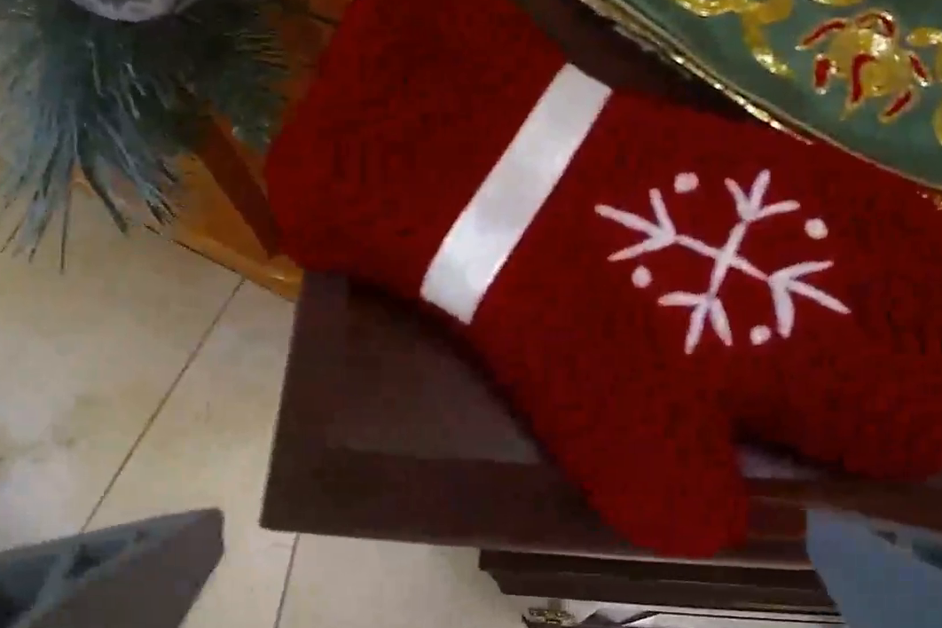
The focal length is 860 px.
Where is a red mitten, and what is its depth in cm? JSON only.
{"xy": [667, 275], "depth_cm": 13.4}
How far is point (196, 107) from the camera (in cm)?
43.8
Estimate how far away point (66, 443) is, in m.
0.861
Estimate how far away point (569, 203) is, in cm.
13.9
